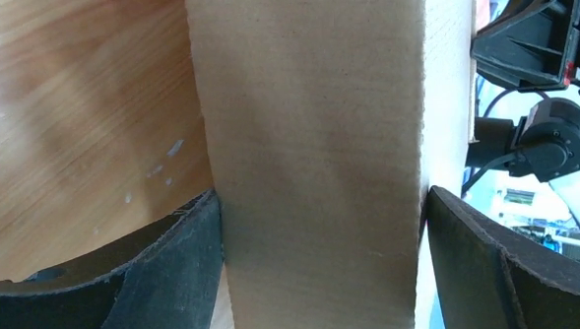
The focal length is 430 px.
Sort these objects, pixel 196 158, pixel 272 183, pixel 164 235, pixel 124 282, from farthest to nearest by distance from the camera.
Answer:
pixel 196 158
pixel 272 183
pixel 164 235
pixel 124 282

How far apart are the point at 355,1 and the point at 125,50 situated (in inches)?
3.56

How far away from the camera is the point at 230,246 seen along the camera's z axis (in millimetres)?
139

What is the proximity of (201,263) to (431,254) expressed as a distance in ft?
0.241

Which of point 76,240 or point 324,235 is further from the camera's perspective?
point 76,240

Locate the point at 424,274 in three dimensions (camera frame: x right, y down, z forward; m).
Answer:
(0.042, 0.034, 0.131)

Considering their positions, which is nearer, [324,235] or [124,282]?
[124,282]

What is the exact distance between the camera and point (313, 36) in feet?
0.337

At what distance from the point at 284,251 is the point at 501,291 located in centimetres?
6.6

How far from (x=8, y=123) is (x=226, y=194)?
0.063 m

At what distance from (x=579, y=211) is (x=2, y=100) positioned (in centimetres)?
51.6

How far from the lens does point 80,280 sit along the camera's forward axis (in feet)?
0.239

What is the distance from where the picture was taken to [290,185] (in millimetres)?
122

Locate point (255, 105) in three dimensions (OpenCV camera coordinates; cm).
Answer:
(-0.9, -1.6, 11.6)

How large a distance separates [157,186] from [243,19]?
0.086 meters

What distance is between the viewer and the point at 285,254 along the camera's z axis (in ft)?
0.433

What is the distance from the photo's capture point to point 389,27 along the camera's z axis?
95mm

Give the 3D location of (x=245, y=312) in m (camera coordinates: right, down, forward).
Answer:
(-0.014, 0.050, 0.148)

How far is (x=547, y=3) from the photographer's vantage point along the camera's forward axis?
0.311 meters

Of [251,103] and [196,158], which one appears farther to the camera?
[196,158]

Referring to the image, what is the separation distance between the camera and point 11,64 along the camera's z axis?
0.124 m

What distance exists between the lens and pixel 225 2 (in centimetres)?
10.7

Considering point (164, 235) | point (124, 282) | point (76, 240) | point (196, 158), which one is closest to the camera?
point (124, 282)
